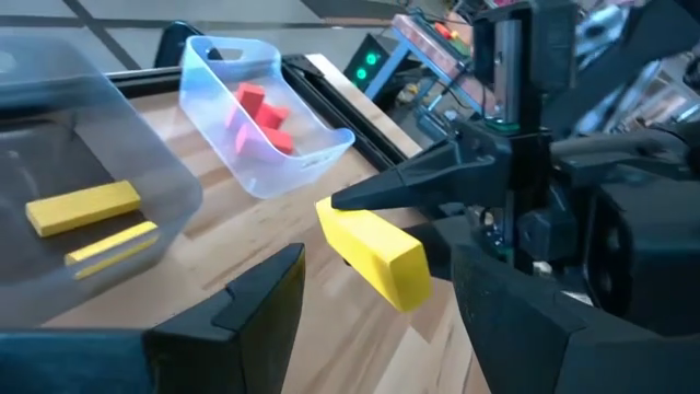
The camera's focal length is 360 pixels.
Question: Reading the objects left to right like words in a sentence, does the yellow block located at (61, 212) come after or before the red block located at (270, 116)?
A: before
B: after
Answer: A

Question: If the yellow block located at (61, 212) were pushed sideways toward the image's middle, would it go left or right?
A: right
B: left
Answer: A

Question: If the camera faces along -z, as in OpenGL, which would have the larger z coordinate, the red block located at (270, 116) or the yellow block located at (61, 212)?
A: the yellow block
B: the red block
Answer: A

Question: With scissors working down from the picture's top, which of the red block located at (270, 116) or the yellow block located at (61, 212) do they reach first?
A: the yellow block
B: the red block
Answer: B

